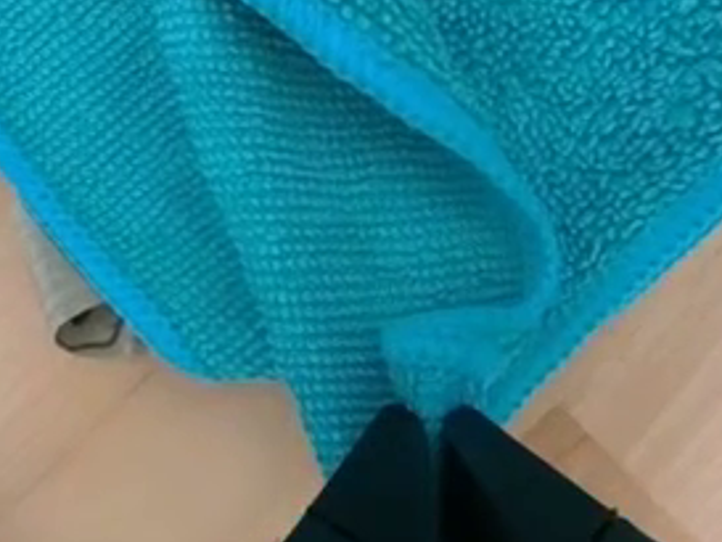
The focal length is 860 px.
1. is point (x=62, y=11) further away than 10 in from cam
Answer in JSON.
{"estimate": false}
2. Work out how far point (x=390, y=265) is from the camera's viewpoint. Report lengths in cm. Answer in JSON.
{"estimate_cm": 11.7}
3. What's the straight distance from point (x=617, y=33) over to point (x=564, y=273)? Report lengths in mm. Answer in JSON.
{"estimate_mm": 34}
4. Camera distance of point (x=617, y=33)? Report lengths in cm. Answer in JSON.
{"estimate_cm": 12.1}
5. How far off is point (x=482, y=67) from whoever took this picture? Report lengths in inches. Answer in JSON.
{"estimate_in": 4.8}
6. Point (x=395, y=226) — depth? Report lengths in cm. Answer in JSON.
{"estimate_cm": 11.8}
